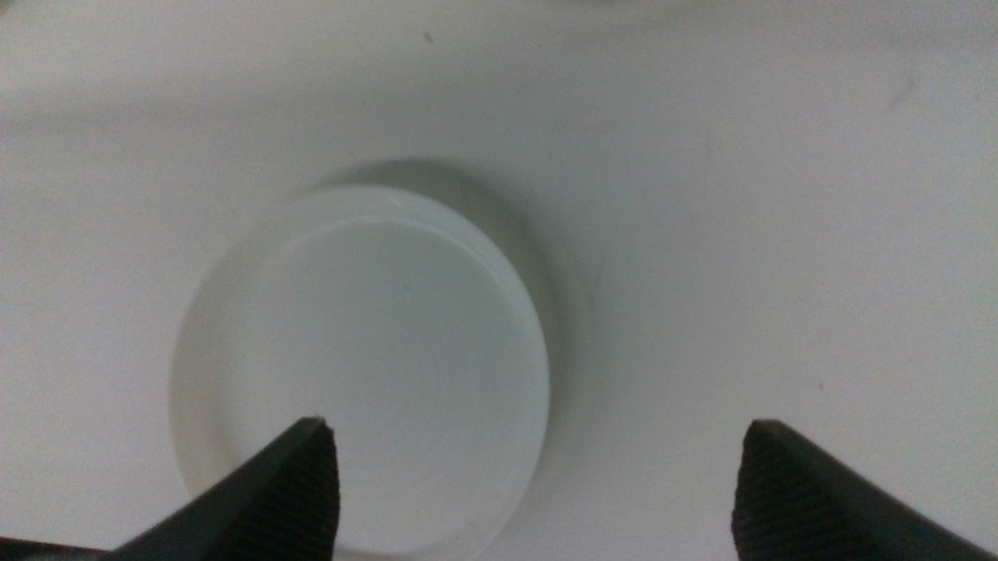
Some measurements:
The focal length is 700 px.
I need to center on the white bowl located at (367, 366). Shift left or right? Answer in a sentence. Relative to my fingers, the white bowl located at (367, 366) is on my left.
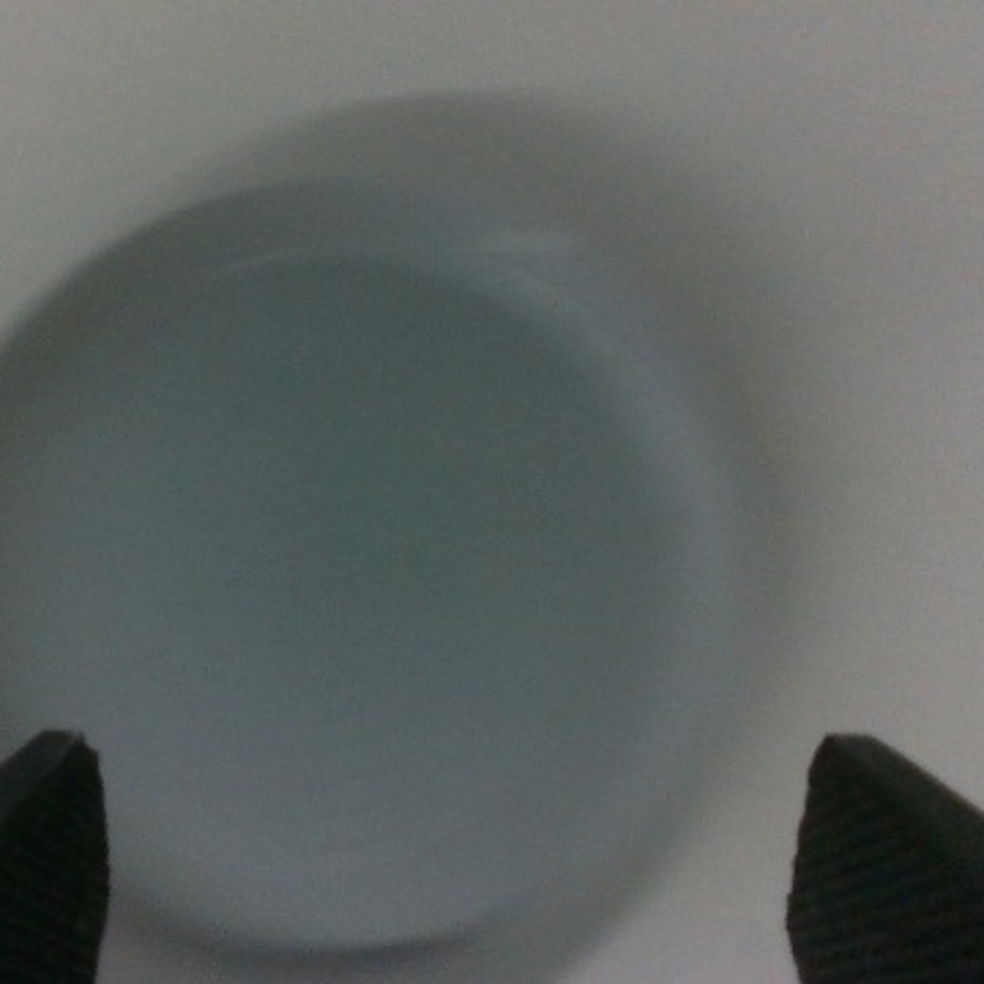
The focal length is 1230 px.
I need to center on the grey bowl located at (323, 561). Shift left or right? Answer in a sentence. Relative to my fingers, the grey bowl located at (323, 561) is on my left.
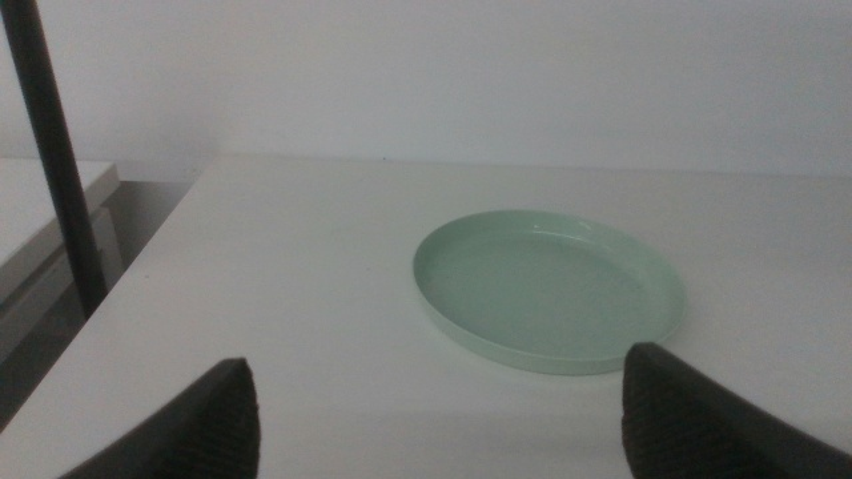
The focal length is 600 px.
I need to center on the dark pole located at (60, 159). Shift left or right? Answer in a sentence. Relative to my fingers, the dark pole located at (60, 159) is on my left.
